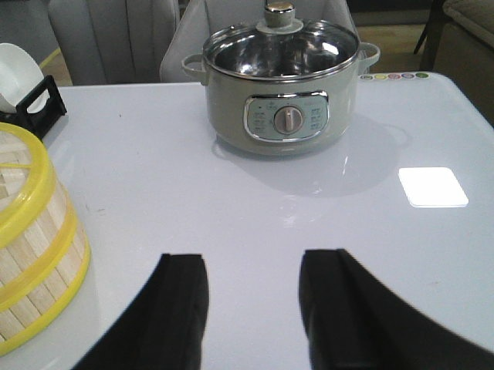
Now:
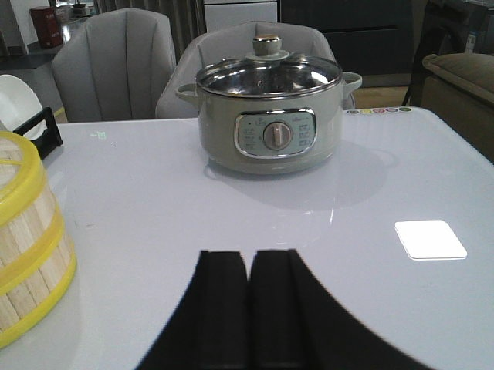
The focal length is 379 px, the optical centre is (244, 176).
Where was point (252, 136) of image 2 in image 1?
[262, 120]
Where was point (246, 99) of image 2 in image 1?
[257, 81]
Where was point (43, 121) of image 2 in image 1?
[46, 91]
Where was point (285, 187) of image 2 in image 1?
[294, 169]
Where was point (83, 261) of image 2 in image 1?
[97, 249]
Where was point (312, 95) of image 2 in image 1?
[326, 77]
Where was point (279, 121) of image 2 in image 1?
[290, 105]
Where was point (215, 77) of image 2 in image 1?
[222, 46]
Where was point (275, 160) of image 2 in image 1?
[285, 144]
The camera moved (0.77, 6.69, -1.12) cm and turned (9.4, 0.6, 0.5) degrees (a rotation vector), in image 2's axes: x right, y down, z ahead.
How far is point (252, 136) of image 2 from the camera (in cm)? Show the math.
Match in image 1: (262, 120)
Lens distortion: small
With the camera's turn undone = (262, 120) rotated by (-9.4, -0.6, -0.5) degrees = (258, 182)
Shift in y = 182 - 136 = 46 px
Pixels from centre = 182 - 176 = 6 px
Depth = (focal length × move down - pixels from centre × move ahead) / shift = (379 × 6.69 - 6 × (-1.12)) / 46 = (2535.51 - (-6.72)) / 46 = 2542.23 / 46 = 55.3 cm
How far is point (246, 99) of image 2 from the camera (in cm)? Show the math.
Match in image 1: (257, 81)
Lens distortion: small
With the camera's turn undone = (257, 81) rotated by (-9.4, -0.6, -0.5) degrees = (252, 145)
Shift in y = 145 - 99 = 46 px
Pixels from centre = 145 - 176 = -31 px
Depth = (focal length × move down - pixels from centre × move ahead) / shift = (379 × 6.69 - (-31) × (-1.12)) / 46 = (2535.51 - 34.72) / 46 = 2500.79 / 46 = 54.4 cm
